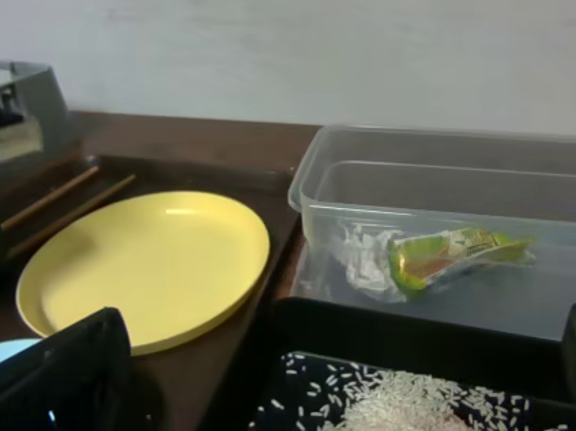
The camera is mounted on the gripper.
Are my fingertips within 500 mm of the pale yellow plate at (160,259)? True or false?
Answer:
true
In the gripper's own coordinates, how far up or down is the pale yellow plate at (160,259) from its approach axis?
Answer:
down 137 mm
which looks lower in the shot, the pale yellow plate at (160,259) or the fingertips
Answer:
the fingertips
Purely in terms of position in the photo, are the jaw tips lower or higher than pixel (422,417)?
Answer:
higher
